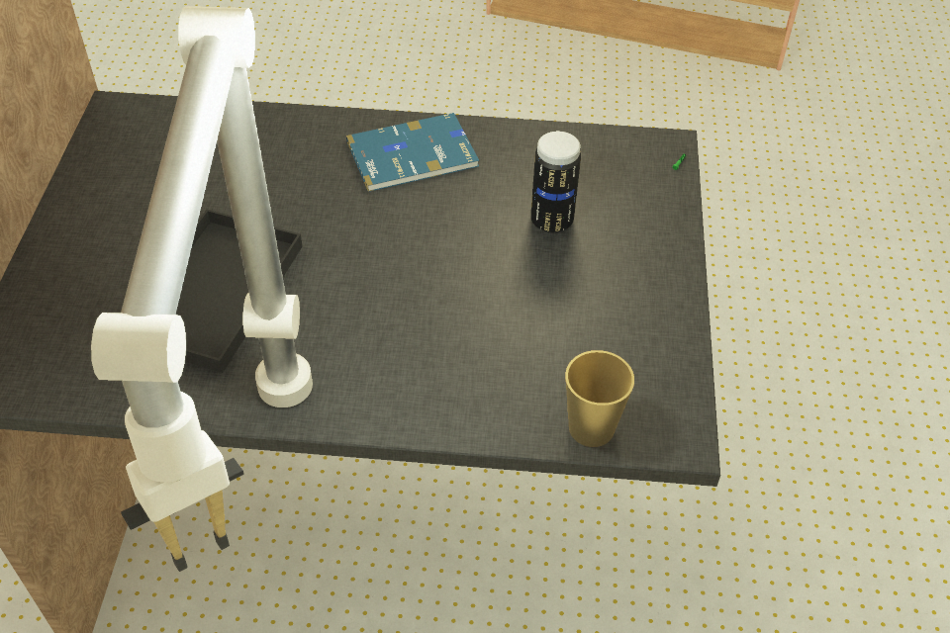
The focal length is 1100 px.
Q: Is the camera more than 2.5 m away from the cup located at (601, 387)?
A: no
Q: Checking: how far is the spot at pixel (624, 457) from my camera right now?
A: 1.40 m
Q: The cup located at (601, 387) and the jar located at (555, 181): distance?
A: 0.33 m
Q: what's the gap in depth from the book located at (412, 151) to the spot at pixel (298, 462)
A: 0.53 m
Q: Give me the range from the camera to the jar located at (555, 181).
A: 1.58 m
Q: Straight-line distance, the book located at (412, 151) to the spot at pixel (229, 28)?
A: 0.75 m
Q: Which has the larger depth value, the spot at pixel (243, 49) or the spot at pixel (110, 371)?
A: the spot at pixel (243, 49)
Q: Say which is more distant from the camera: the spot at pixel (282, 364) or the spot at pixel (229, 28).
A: the spot at pixel (282, 364)
